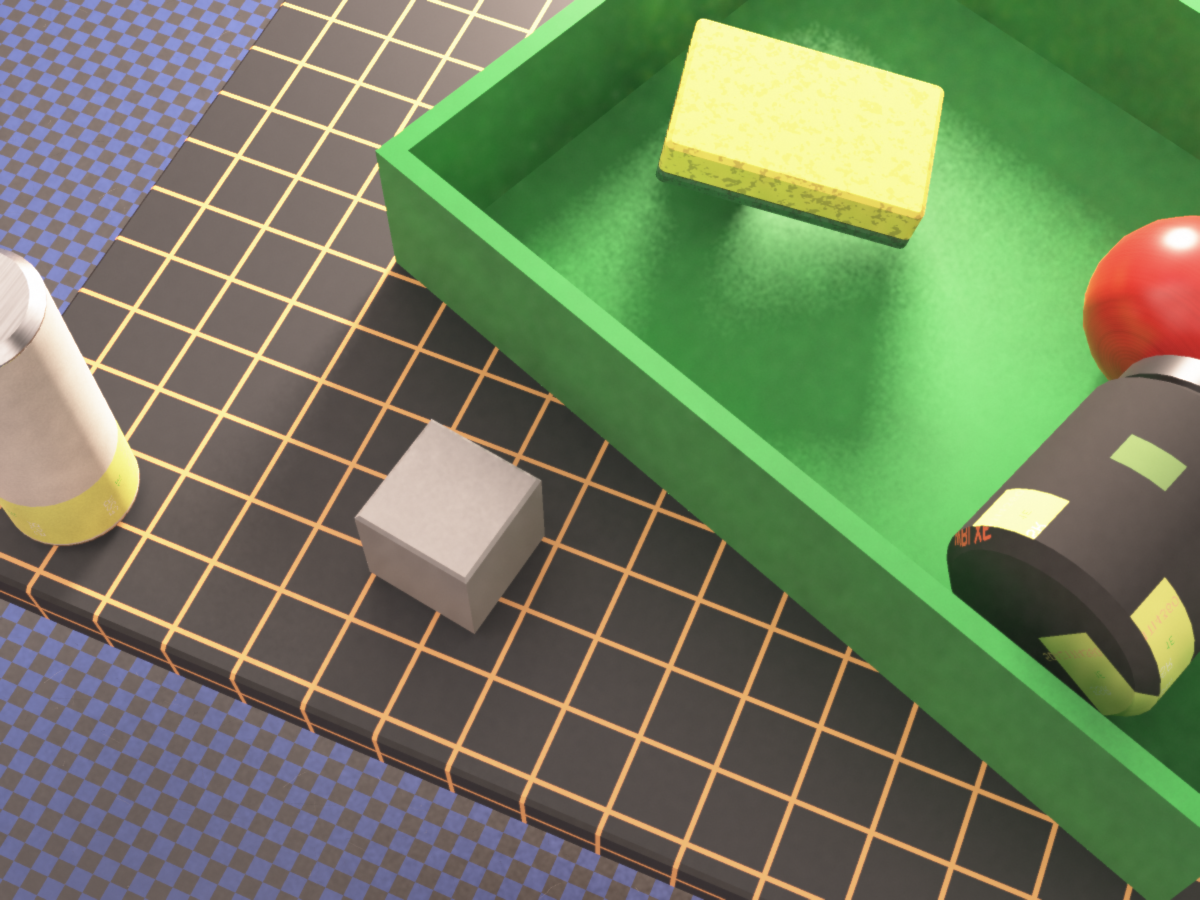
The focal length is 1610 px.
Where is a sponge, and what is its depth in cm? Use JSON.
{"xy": [802, 134], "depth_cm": 65.7}
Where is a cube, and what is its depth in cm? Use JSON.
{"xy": [452, 525], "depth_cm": 58.5}
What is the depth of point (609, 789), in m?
0.588
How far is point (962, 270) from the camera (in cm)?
69.7
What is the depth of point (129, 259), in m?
0.702
